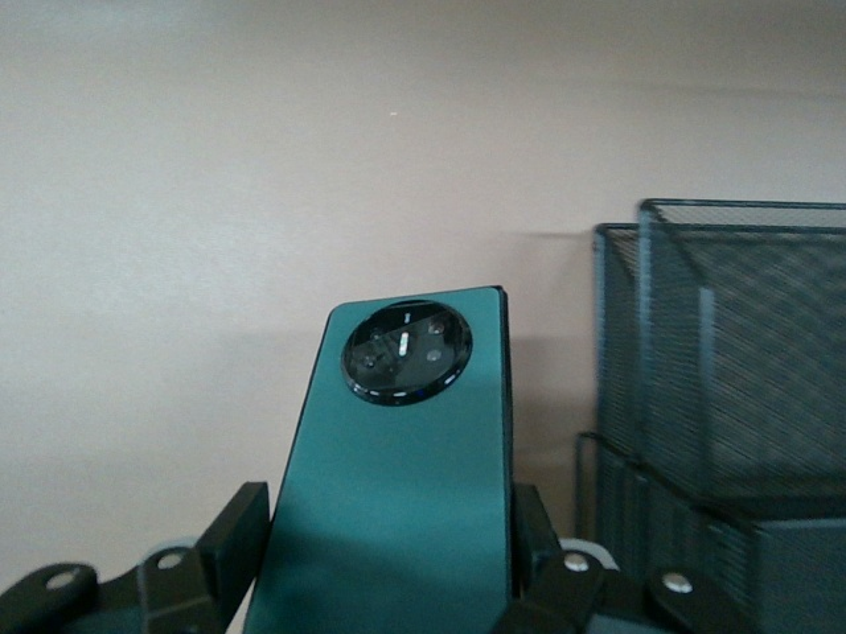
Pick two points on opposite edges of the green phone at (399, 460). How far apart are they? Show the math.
Actual size ≈ 6.5 cm
Edges: (288, 460), (510, 460)
Size in pixels = 510 - 288 = 222 px
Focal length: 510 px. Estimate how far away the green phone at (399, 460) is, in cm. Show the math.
Distance from the camera = focal length * actual size / size in pixels = 510 * 6.5 / 222 = 14.9 cm
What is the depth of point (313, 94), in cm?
32.5
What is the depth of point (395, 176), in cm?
32.7
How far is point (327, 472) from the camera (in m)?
0.146
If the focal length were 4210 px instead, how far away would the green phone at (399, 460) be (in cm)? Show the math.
Distance from the camera = focal length * actual size / size in pixels = 4210 * 6.5 / 222 = 123.3 cm
